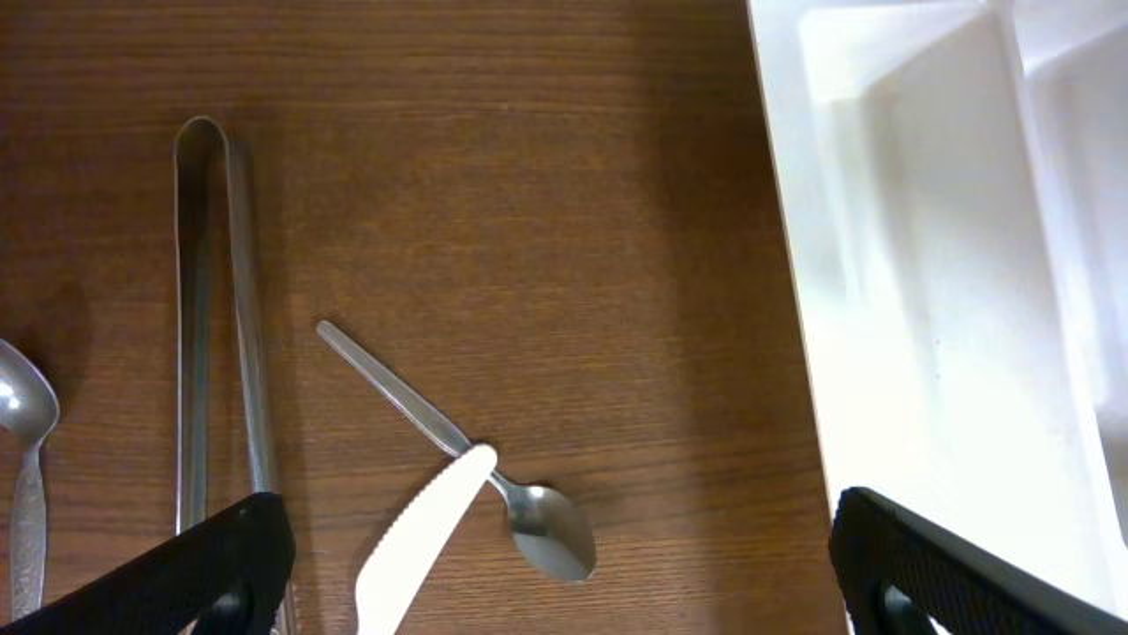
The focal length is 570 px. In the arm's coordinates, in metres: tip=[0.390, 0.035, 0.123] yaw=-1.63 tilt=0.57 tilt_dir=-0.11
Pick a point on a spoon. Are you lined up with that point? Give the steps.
Spoon: at (554, 537)
Where the gripper would land: (551, 443)
Offset right in the picture: about 0.001 m
Offset up in the picture: about -0.033 m
Picture right, in the arm's axes = (cos(yaw), sin(yaw)) = (cos(-1.63), sin(-1.63)) = (-0.059, -0.998)
Picture up, in the arm's axes = (-sin(yaw), cos(yaw)) = (0.998, -0.059)
Move = offset right * picture right + offset up * picture up = 0.001 * (-0.059, -0.998) + (-0.033) * (0.998, -0.059) = (-0.033, 0.001) m
Goal = tip + move = (0.390, 0.035) + (-0.033, 0.001) = (0.357, 0.036) m
Distance to move = sqrt((-0.033)^2 + 0.001^2) = 0.033 m
Lined up (within 0.02 m)? 0.033 >= 0.02, so no
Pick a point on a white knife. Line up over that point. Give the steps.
White knife: at (393, 572)
Where the gripper would land: (551, 443)
Offset right in the picture: about -0.059 m
Offset up in the picture: about -0.049 m
Picture right, in the arm's axes = (cos(yaw), sin(yaw)) = (cos(-1.63), sin(-1.63)) = (-0.059, -0.998)
Picture up, in the arm's axes = (-sin(yaw), cos(yaw)) = (0.998, -0.059)
Move = offset right * picture right + offset up * picture up = -0.059 * (-0.059, -0.998) + (-0.049) * (0.998, -0.059) = (-0.045, 0.062) m
Goal = tip + move = (0.390, 0.035) + (-0.045, 0.062) = (0.345, 0.097) m
Distance to move = sqrt((-0.045)^2 + 0.062^2) = 0.077 m
Already lined up (within 0.02 m)? 0.077 >= 0.02, so no
